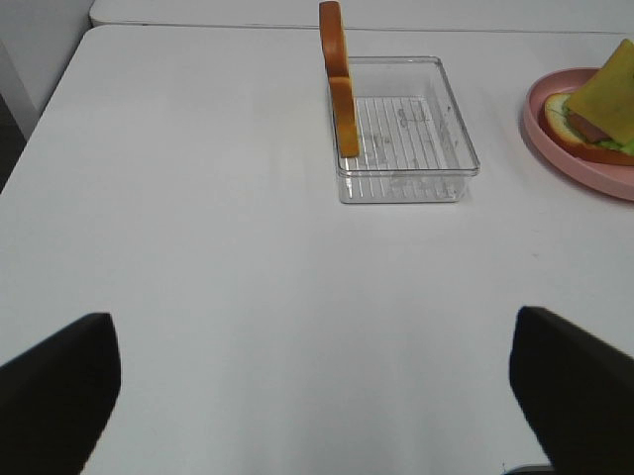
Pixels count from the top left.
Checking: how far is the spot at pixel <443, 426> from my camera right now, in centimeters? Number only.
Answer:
34.8
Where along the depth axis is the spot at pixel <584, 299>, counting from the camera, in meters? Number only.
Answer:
0.421
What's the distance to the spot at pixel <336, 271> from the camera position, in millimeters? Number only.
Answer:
430
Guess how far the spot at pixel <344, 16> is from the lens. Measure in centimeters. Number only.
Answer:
72.2
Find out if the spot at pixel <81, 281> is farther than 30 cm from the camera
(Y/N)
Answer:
Y
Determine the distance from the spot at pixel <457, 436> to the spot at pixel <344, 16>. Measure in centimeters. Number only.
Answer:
58.9
